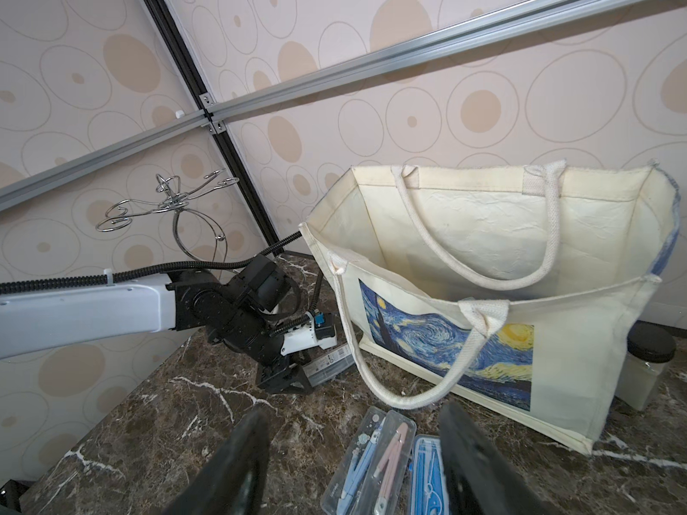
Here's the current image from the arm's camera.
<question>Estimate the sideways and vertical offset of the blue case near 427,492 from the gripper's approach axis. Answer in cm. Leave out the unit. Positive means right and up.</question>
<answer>[9.1, -31.4]</answer>
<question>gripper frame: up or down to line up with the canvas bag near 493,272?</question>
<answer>down</answer>
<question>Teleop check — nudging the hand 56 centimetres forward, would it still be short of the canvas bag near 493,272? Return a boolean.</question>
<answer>false</answer>
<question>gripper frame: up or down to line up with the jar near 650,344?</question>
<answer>down</answer>
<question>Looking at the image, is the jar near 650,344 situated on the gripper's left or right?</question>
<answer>right</answer>
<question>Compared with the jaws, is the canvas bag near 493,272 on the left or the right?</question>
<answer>right</answer>
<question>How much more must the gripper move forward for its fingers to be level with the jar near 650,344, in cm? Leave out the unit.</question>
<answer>19.0</answer>
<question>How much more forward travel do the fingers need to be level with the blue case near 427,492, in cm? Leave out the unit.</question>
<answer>13.4</answer>
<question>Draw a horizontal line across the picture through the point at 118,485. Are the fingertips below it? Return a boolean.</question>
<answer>false</answer>
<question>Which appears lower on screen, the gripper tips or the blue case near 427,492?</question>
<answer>the blue case near 427,492</answer>
